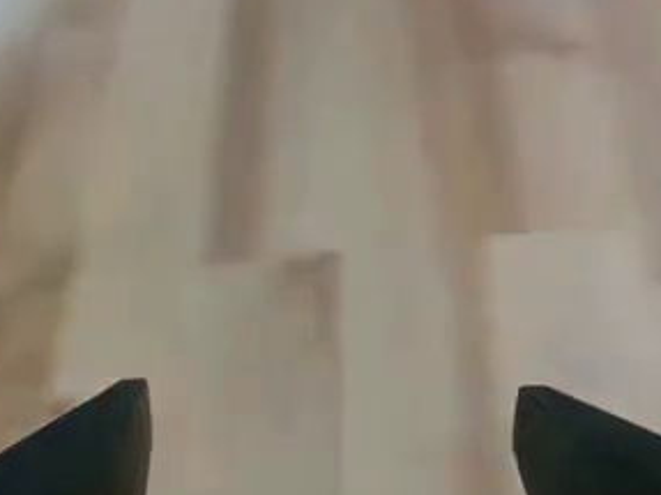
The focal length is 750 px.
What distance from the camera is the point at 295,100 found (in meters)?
0.270

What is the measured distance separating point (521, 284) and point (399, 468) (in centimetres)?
6.3

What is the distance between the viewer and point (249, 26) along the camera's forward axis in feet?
0.972

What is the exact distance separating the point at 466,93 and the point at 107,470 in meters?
0.205

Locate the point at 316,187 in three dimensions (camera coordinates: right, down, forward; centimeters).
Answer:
(-0.5, -1.9, 24.6)

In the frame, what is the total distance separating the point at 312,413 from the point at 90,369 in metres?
0.071

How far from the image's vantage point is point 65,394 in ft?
0.717

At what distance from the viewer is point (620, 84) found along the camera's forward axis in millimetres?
250

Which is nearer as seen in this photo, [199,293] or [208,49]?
[199,293]

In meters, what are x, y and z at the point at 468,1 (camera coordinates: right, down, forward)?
(0.050, -0.090, 0.283)

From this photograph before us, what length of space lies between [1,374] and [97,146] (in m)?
0.093

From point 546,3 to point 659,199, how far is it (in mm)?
91

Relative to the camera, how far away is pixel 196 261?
238mm

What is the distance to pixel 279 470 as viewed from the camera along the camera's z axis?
7.70 inches

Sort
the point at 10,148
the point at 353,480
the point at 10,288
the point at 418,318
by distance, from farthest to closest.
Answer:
the point at 10,148, the point at 10,288, the point at 418,318, the point at 353,480

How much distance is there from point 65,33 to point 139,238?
0.122m

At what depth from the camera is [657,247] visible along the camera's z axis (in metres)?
0.215

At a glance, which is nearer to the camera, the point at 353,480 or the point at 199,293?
the point at 353,480

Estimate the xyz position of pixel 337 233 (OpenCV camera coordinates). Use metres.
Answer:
(0.002, -0.004, 0.235)

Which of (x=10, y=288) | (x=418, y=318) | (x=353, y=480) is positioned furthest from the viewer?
(x=10, y=288)

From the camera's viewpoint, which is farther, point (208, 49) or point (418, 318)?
point (208, 49)

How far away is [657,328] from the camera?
0.202 meters

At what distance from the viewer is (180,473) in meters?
0.199
